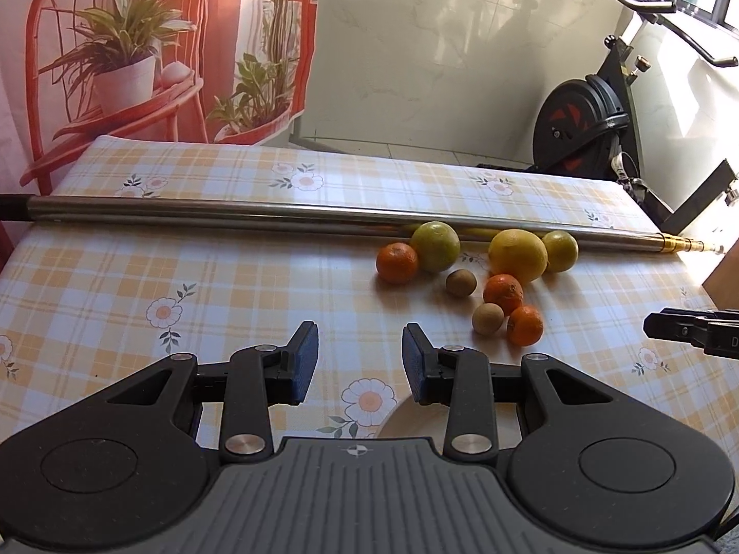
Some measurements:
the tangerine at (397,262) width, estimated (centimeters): 4
